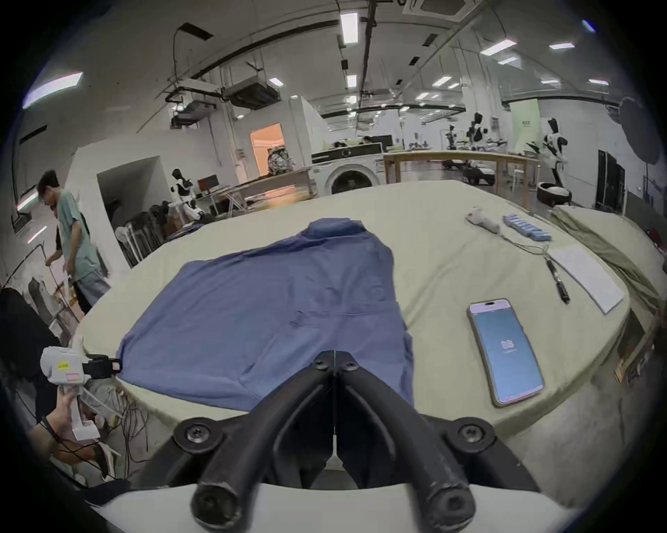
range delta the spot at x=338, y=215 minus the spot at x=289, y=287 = 34.2cm
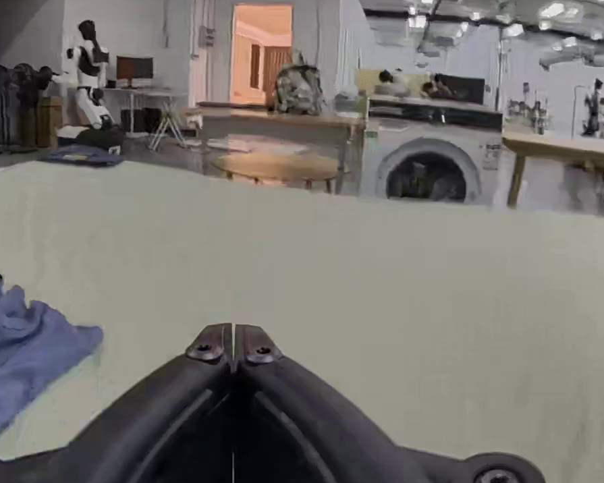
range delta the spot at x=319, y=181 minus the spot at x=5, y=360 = 150.5cm
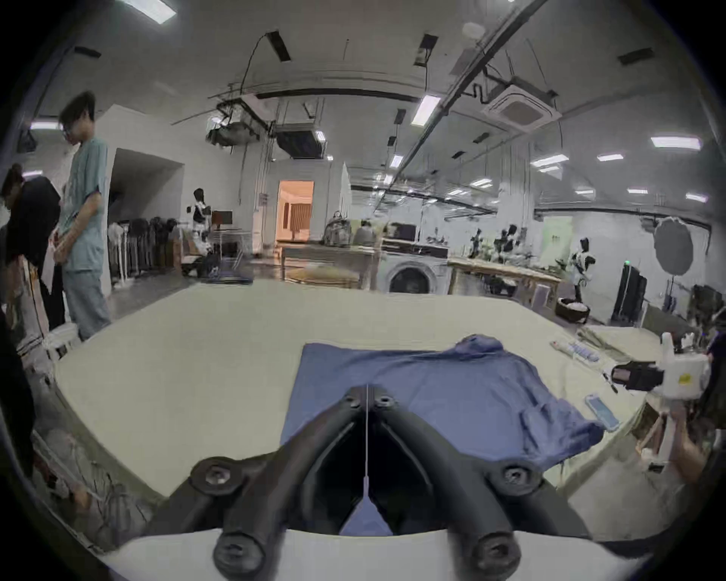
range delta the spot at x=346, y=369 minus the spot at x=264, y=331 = -12.0cm
